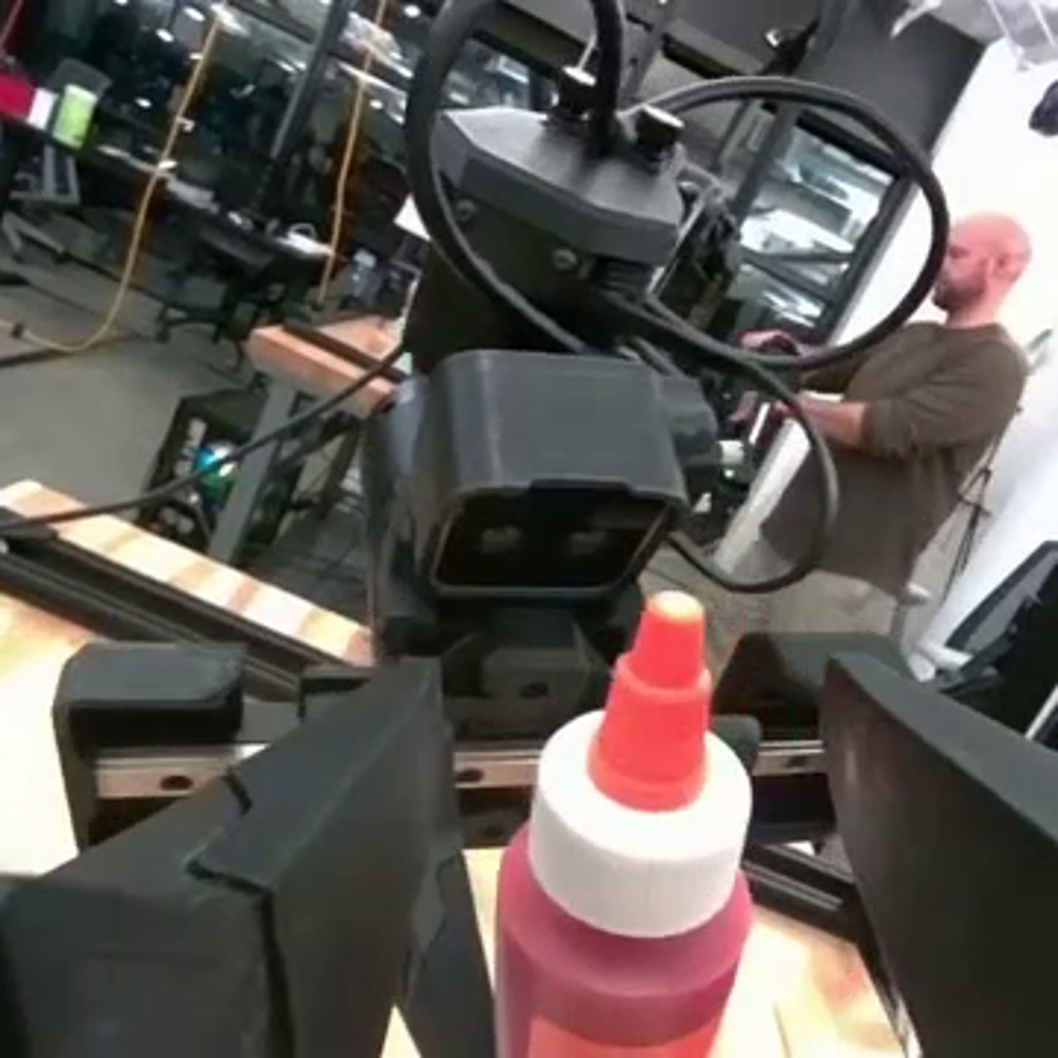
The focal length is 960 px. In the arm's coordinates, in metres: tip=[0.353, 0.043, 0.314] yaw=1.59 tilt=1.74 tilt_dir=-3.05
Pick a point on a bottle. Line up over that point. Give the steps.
Bottle: at (624, 853)
Going straight down, the gripper lands at: (641, 703)
Offset right in the image ≈ 0.005 m
Offset up in the image ≈ -0.006 m
Image right, in the arm's axes = (cos(yaw), sin(yaw)) = (cos(1.59), sin(1.59)) = (-0.019, 1.000)
Image up, in the arm's axes = (-sin(yaw), cos(yaw)) = (-1.000, -0.019)
Move = offset right × image right + offset up × image up = 0.005 × (-0.019, 1.000) + (-0.006) × (-1.000, -0.019) = (0.006, 0.005) m
Target = tip + move = (0.353, 0.043) + (0.006, 0.005) = (0.359, 0.048) m
Length of the move = √(0.006² + 0.005²) = 0.008 m
Lined up to begin with (within 0.02 m)? 0.008 < 0.02, so yes
